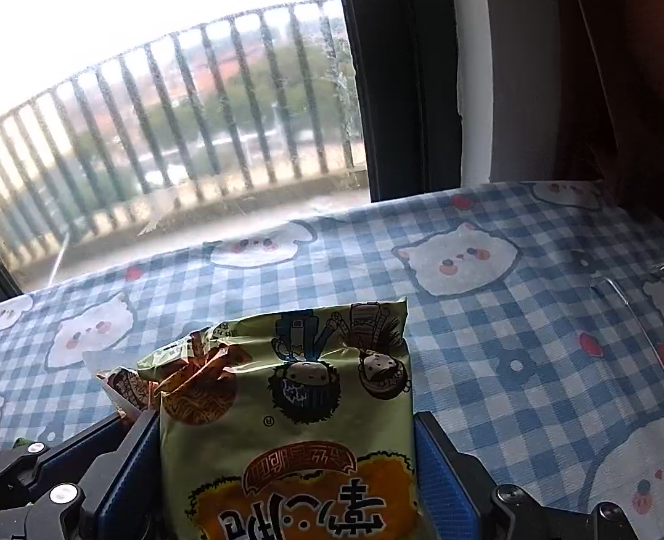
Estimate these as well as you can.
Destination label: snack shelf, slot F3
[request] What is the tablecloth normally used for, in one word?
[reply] Covering
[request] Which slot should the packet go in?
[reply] Slot F3
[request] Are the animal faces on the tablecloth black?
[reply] No, the animal faces on the tablecloth are white.
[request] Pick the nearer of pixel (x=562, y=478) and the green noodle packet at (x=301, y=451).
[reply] That's the green noodle packet at (x=301, y=451).
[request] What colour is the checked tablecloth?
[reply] Blue and white
